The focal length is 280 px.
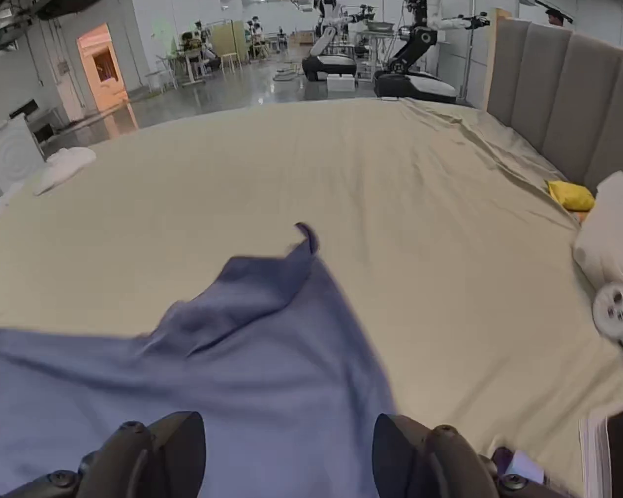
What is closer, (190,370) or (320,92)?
(190,370)

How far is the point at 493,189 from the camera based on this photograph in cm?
41.0

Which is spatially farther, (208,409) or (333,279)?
(333,279)

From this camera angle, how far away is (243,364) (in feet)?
0.714

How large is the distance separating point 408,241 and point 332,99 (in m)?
2.838

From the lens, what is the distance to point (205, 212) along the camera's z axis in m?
0.385

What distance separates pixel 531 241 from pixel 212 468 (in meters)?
0.457

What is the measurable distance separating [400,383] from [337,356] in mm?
58

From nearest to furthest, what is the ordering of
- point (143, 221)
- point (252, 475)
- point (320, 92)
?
1. point (252, 475)
2. point (143, 221)
3. point (320, 92)

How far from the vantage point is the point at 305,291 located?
0.887 ft

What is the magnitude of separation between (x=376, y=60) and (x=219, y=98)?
2.199 meters

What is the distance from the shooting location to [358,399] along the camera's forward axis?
7.63 inches

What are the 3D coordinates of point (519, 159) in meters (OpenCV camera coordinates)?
(0.459, -0.216, 0.498)

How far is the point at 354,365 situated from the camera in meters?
0.215

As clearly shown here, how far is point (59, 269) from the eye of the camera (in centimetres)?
32.5

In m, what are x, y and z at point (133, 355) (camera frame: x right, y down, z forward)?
(-0.173, 0.098, 0.220)

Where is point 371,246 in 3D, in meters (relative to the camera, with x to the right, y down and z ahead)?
(0.068, -0.004, 0.316)

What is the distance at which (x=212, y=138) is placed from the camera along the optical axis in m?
0.622

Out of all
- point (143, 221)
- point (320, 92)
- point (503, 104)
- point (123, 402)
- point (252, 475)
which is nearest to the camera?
point (252, 475)

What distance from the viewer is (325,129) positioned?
0.597 metres

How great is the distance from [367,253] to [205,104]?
3758mm

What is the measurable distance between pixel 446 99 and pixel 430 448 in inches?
102.42

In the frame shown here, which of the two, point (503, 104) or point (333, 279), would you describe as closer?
point (333, 279)
